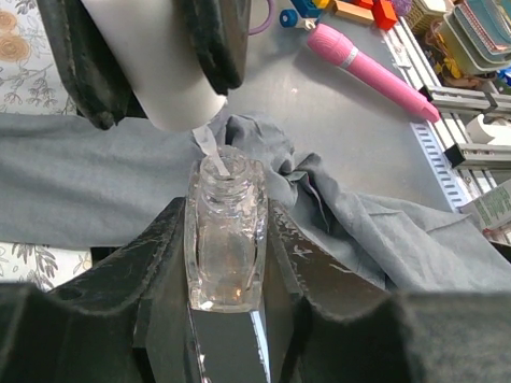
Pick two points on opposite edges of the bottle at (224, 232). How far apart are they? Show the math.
Physical size ≈ 4.6 cm
Opposite edges: (221, 311), (229, 146)
Size in pixels = √((229 - 221)² + (311 - 146)²) = 165 px
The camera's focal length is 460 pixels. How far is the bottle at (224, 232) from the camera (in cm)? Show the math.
Depth = focal length × physical size / size in pixels = 460 × 4.6 / 165 = 12.8 cm
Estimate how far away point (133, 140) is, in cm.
43.5
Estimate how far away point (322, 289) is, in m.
0.078
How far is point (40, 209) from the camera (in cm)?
39.3
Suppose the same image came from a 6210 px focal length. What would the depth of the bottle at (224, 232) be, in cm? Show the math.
Depth = focal length × physical size / size in pixels = 6210 × 4.6 / 165 = 173.1 cm
